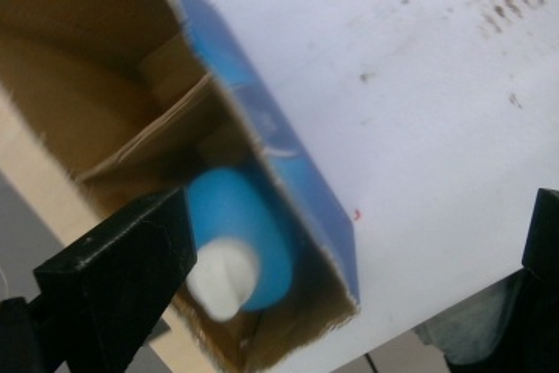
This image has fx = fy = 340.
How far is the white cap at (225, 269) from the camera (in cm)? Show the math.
Actual span ≈ 3.5 cm
Edge pixels: (209, 314), (237, 240)
Span in the image = √((237 - 209)² + (314 - 240)²) = 79 px
Distance from the camera = focal length · actual span / span in the image = 340 · 3.5 / 79 = 15.1 cm
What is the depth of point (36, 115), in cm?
18.3
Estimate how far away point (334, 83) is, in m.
0.324
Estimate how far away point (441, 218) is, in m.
0.349
